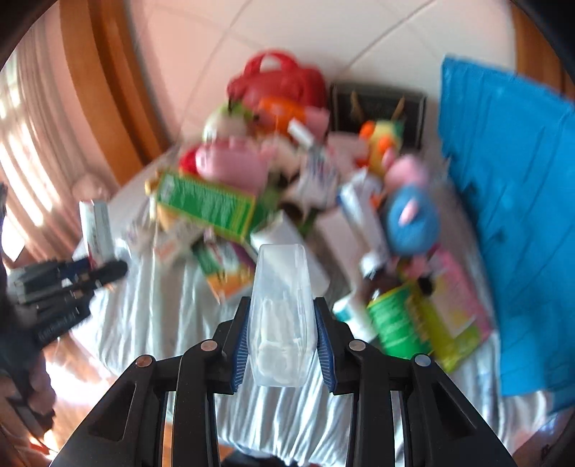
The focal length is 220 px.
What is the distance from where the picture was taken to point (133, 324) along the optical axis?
29.6cm

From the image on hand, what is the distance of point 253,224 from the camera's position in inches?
10.16

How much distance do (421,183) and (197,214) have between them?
0.325 m

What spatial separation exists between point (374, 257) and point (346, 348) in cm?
18.9

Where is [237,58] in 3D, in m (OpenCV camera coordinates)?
(-0.163, -0.665, 0.568)

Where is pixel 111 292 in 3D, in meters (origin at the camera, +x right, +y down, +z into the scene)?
(-0.355, 0.098, 0.349)

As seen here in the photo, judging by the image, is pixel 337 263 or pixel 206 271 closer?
pixel 337 263

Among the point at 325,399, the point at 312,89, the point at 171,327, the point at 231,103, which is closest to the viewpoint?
the point at 325,399

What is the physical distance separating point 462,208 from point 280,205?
36.8 centimetres

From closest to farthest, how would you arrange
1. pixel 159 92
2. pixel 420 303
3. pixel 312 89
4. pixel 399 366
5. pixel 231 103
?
1. pixel 399 366
2. pixel 420 303
3. pixel 231 103
4. pixel 312 89
5. pixel 159 92

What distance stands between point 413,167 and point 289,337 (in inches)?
12.47

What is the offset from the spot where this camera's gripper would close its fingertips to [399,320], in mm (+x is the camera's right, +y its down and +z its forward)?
(119, 42, 67)

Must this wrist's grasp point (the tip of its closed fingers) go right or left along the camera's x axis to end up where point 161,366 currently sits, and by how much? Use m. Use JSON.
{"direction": "left", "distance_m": 0.046}

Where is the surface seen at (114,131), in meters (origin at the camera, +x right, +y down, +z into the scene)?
(-0.793, -0.531, 0.713)

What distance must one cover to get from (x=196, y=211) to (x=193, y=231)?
84 mm

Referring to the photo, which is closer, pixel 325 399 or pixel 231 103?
pixel 325 399

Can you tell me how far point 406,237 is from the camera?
9.61 inches

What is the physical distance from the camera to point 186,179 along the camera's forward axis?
0.271m

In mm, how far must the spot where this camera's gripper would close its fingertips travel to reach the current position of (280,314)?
27

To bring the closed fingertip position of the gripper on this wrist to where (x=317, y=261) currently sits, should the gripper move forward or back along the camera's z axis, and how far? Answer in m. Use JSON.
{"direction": "forward", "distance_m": 0.138}

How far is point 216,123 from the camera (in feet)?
1.256

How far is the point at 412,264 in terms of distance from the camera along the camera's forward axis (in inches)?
10.42

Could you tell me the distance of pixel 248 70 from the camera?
0.499 m

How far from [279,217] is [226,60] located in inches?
29.70

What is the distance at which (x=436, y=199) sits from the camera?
373mm

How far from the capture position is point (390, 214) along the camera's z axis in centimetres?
25.6

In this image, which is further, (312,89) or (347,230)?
(312,89)
